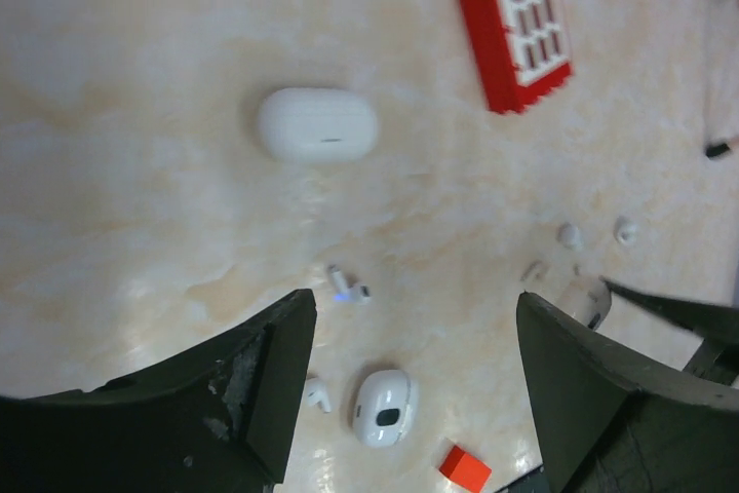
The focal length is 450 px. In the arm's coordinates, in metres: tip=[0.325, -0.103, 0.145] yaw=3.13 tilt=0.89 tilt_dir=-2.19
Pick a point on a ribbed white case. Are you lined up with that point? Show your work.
Ribbed white case: pixel (317, 125)
Going straight down, the gripper lands at: (280, 246)
Gap right in the image ≈ 0.014 m
Gap up in the image ≈ 0.066 m
Image right, in the arm's axes = (cos(yaw), sin(yaw)) = (cos(3.13), sin(3.13)) = (-1.000, 0.012)
Image up, in the arm's axes = (-sin(yaw), cos(yaw)) = (-0.012, -1.000)
Move = gap right × image right + gap up × image up = 0.014 × (-1.000, 0.012) + 0.066 × (-0.012, -1.000) = (-0.015, -0.066) m
New position = tip + move = (0.325, -0.103) + (-0.015, -0.066) = (0.310, -0.169) m
Length of the move = √((-0.015)² + (-0.066)²) = 0.068 m
Lined up (within 0.02 m)? 0.068 ≥ 0.02, so no
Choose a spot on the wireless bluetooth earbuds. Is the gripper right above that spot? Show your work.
Wireless bluetooth earbuds: pixel (348, 286)
Going straight down, the gripper lands at: (280, 246)
Gap right in the image ≈ 0.044 m
Gap up in the image ≈ -0.030 m
Image right, in the arm's axes = (cos(yaw), sin(yaw)) = (cos(3.13), sin(3.13)) = (-1.000, 0.012)
Image up, in the arm's axes = (-sin(yaw), cos(yaw)) = (-0.012, -1.000)
Move = gap right × image right + gap up × image up = 0.044 × (-1.000, 0.012) + (-0.030) × (-0.012, -1.000) = (-0.044, 0.031) m
New position = tip + move = (0.325, -0.103) + (-0.044, 0.031) = (0.281, -0.072) m
Length of the move = √((-0.044)² + 0.031²) = 0.054 m
Lined up (within 0.02 m)? 0.054 ≥ 0.02, so no
